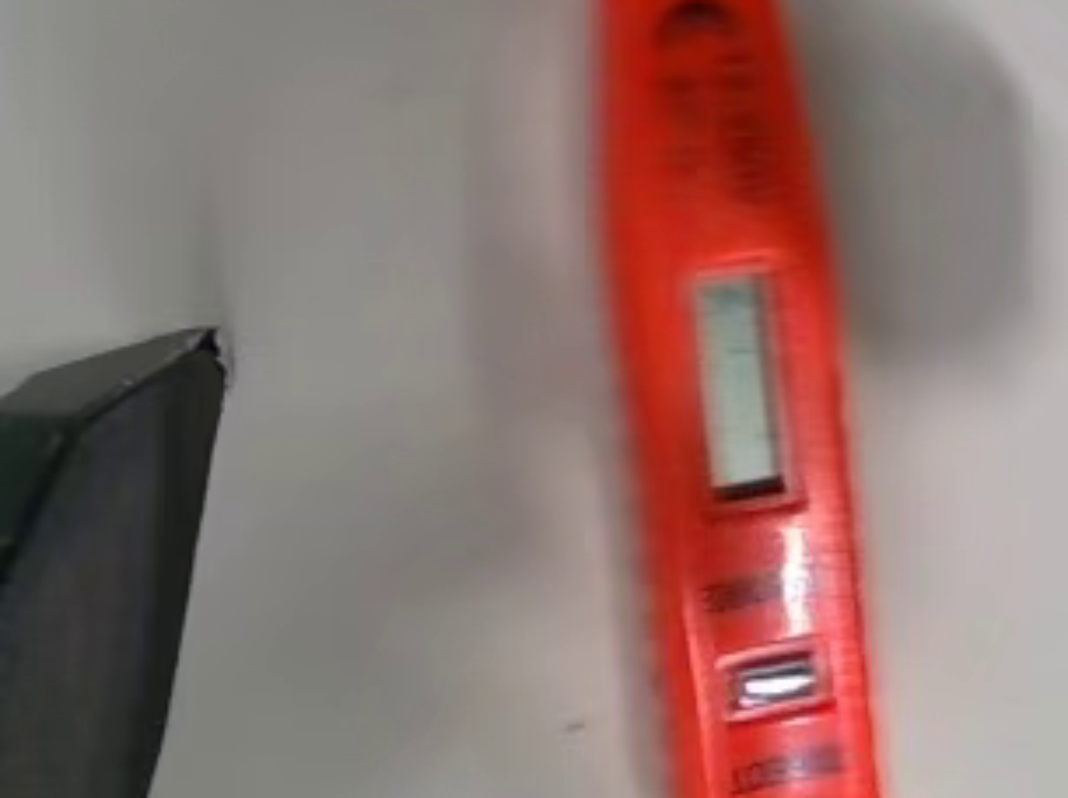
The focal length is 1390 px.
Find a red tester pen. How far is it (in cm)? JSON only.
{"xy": [719, 407], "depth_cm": 9.9}
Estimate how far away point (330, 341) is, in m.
0.104
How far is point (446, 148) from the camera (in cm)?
10.3
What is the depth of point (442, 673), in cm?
11.3
